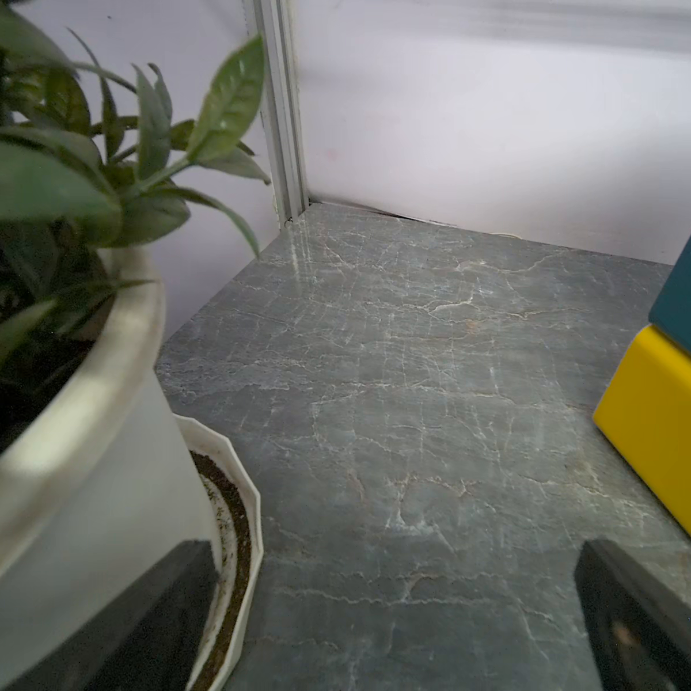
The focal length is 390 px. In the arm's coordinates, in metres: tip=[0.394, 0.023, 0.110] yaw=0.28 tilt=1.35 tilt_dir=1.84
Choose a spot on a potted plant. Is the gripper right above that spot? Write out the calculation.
Potted plant: pixel (16, 483)
Spot straight below the gripper: (381, 671)
Error right in the picture ≈ -0.060 m
Error up in the picture ≈ -0.008 m, after correcting for the viewing angle (in raw pixels, the point is above the landing spot)
Picture right, in the arm's axes = (cos(yaw), sin(yaw)) = (cos(0.28), sin(0.28)) = (0.961, 0.276)
Picture up, in the arm's axes = (-sin(yaw), cos(yaw)) = (-0.276, 0.961)
Move = error right × picture right + error up × picture up = -0.060 × (0.961, 0.276) + (-0.008) × (-0.276, 0.961) = (-0.055, -0.024) m
Goal = tip + move = (0.394, 0.023) + (-0.055, -0.024) = (0.339, -0.001) m
Distance to move = √((-0.055)² + (-0.024)²) = 0.060 m
Lined up (within 0.02 m)? 0.060 ≥ 0.02, so no
